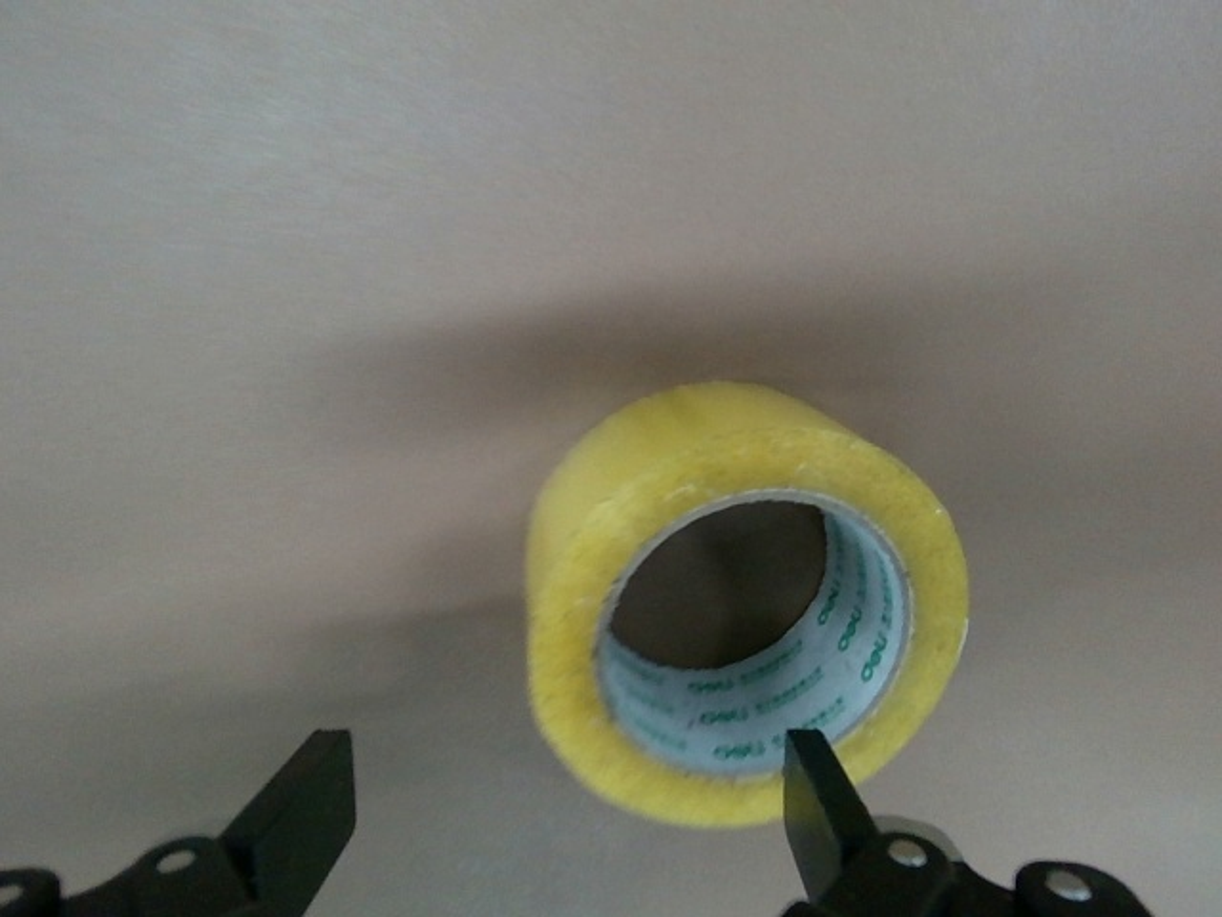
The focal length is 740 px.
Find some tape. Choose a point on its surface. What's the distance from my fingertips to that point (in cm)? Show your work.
Where the fingertips would meet: at (570, 746), depth ≈ 16.4 cm
Tape: at (745, 574), depth ≈ 23.1 cm
Forward = object depth - fingertip depth = 23.1 - 16.4 = 6.7 cm
Right of the fingertips ≈ 5.0 cm
Down from the fingertips ≈ -2.9 cm
Distance = √(forward² + right² + down²) = √(6.7² + 5.0² + (-2.9)²) = 8.8 cm
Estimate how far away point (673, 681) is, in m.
0.230
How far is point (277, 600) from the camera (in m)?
0.207
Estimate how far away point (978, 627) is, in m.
0.253
